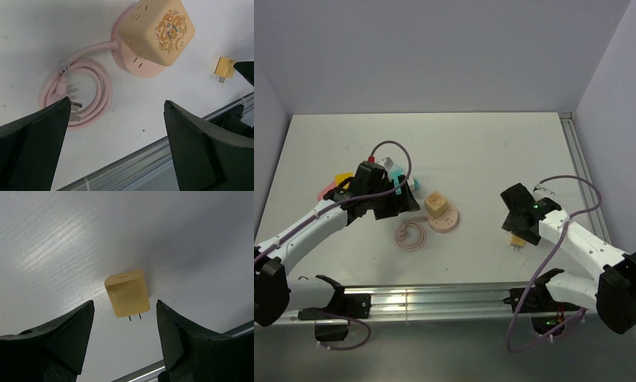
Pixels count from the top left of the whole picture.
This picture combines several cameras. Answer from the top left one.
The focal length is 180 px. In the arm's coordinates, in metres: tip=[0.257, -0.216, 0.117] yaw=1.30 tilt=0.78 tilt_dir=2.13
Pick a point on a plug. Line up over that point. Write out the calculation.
Plug: pixel (226, 67)
Going straight down, the gripper lands at: (75, 73)
Error right in the picture: about 0.330 m
Error up in the picture: about -0.030 m, after correcting for the viewing angle (in raw pixels, the point is above the landing spot)
Picture right, in the arm's axes = (cos(yaw), sin(yaw)) = (cos(1.30), sin(1.30)) = (0.267, 0.964)
Picture up, in the arm's axes = (-sin(yaw), cos(yaw)) = (-0.964, 0.267)
Move = error right * picture right + error up * picture up = 0.330 * (0.267, 0.964) + (-0.030) * (-0.964, 0.267) = (0.117, 0.310) m
Goal = tip + move = (0.257, -0.216) + (0.117, 0.310) = (0.374, 0.094) m
Distance to move = sqrt(0.117^2 + 0.310^2) = 0.331 m
Lined up before the move (within 0.02 m)? 0.331 >= 0.02, so no
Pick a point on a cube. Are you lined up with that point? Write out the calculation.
Cube: pixel (163, 30)
Going straight down, the gripper lands at: (75, 73)
Error right in the picture: about 0.064 m
Error up in the picture: about 0.057 m
Picture right, in the arm's axes = (cos(yaw), sin(yaw)) = (cos(1.30), sin(1.30)) = (0.267, 0.964)
Picture up, in the arm's axes = (-sin(yaw), cos(yaw)) = (-0.964, 0.267)
Move = error right * picture right + error up * picture up = 0.064 * (0.267, 0.964) + 0.057 * (-0.964, 0.267) = (-0.038, 0.077) m
Goal = tip + move = (0.257, -0.216) + (-0.038, 0.077) = (0.219, -0.139) m
Distance to move = sqrt((-0.038)^2 + 0.077^2) = 0.086 m
Lined up (within 0.02 m)? 0.086 >= 0.02, so no
